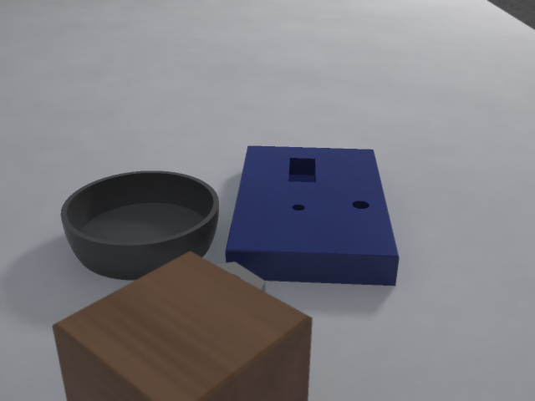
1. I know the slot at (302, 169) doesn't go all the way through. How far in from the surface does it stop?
0.8 centimetres.
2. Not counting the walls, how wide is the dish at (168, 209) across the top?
5.4 centimetres.
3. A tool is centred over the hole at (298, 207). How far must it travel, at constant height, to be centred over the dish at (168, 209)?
6.0 centimetres.
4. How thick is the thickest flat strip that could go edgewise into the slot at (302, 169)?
1.2 centimetres.
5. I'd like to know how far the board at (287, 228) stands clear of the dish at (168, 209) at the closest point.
0.5 centimetres.
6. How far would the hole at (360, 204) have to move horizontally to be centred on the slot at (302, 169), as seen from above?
3.8 centimetres.
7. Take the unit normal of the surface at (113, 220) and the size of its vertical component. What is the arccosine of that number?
0°.
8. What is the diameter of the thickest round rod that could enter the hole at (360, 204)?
0.7 centimetres.
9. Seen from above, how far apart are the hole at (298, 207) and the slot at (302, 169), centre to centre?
3.5 centimetres.
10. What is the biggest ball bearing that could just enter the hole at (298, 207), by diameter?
0.5 centimetres.
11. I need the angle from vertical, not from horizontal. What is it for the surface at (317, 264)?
0°.
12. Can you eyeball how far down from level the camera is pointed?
28°.
